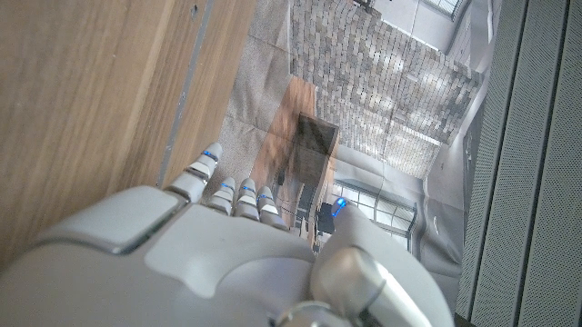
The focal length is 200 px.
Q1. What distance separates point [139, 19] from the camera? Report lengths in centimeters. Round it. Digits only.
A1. 15

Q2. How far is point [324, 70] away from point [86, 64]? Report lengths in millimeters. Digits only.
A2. 567

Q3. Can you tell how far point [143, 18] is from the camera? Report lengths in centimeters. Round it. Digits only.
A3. 15

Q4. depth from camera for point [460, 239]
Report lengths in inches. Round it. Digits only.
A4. 26

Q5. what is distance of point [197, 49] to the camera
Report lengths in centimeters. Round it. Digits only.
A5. 26

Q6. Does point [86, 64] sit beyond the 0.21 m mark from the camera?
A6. Nope.

